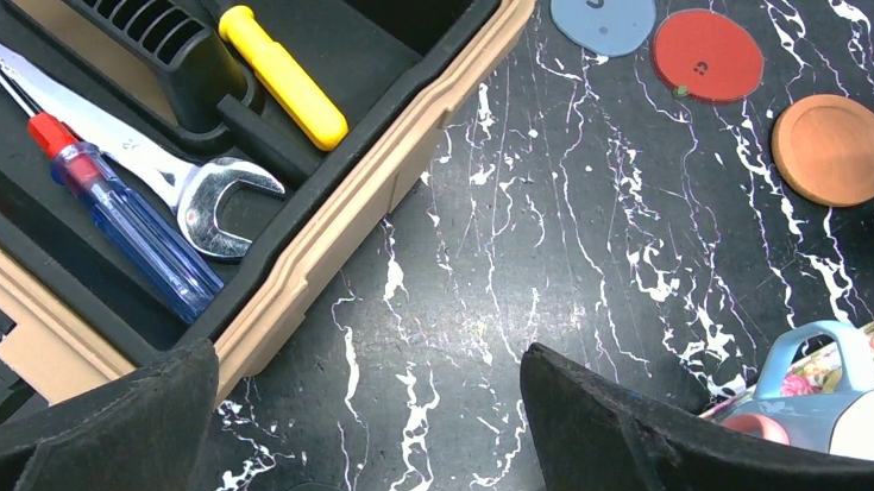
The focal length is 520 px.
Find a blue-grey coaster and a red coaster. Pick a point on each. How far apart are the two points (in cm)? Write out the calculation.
Blue-grey coaster: pixel (607, 24), depth ≈ 40.6 cm
Red coaster: pixel (705, 52), depth ≈ 40.2 cm
Difference in the image plane ≈ 8.1 cm
Depth difference = 40.6 - 40.2 = 0.4 cm
Straight-line distance = sqrt(difference in the image plane^2 + depth difference^2) = sqrt(8.1^2 + 0.4^2) = 8.1 cm
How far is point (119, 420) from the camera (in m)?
0.092
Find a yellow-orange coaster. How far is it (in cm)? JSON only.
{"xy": [831, 137], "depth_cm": 38.8}
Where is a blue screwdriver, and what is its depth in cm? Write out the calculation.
Pixel: (131, 222)
Edges: (59, 175), (93, 145)
Size in pixels = sqrt((93 - 59)^2 + (175 - 145)^2) = 45 px
Physical size ≈ 1.9 cm
Distance from the camera = focal length * physical size / size in pixels = 520 * 1.9 / 45 = 22.0 cm
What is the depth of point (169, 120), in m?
0.230
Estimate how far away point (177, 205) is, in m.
0.227
